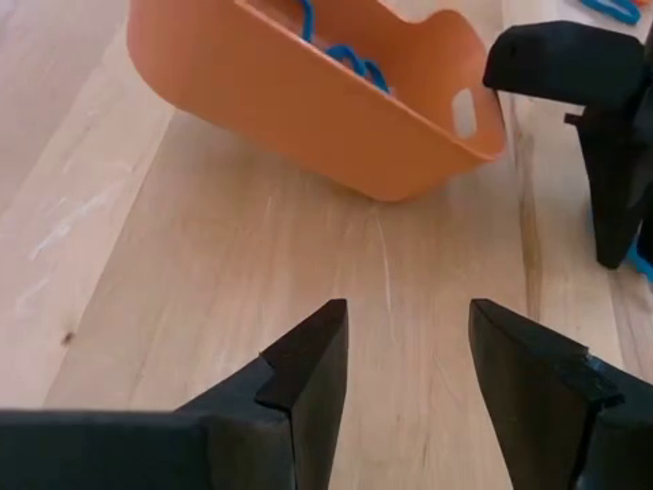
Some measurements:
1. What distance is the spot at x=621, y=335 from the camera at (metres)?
0.199 m from the camera.
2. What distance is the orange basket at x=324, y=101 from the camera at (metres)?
0.157 m from the camera.
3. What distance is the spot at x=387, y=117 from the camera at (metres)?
0.160 m from the camera.
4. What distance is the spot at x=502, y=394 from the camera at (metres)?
0.083 m from the camera.
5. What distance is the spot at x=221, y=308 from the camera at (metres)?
0.185 m from the camera.
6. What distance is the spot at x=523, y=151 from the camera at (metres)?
0.250 m from the camera.
